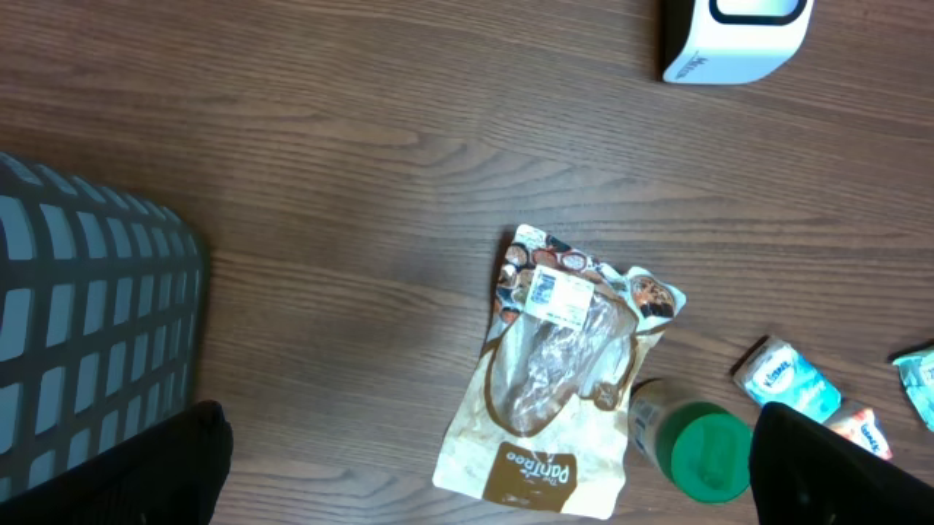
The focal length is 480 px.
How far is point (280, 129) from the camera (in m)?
0.380
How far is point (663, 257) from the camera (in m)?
0.407
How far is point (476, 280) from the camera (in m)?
0.396
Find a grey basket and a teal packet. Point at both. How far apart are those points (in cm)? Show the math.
Grey basket: pixel (102, 254), depth ≈ 22.0 cm
Teal packet: pixel (777, 376), depth ≈ 38.9 cm
Difference across the image ≈ 43.7 cm
Depth difference = 38.9 - 22.0 = 16.9 cm
Straight-line distance = √(difference across the image² + depth difference²) = √(43.7² + 16.9²) = 46.9 cm
